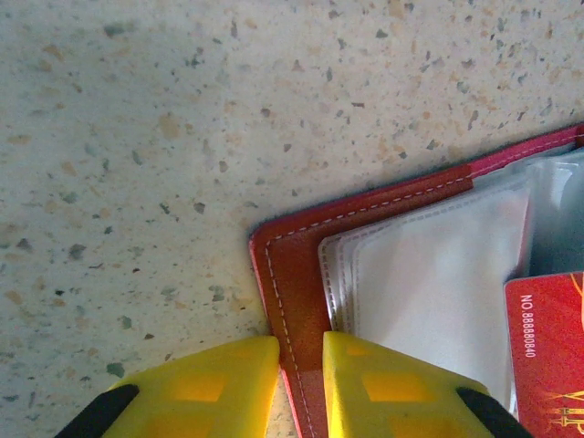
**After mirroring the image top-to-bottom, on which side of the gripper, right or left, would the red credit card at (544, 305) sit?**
right

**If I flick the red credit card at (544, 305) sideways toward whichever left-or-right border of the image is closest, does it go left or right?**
right

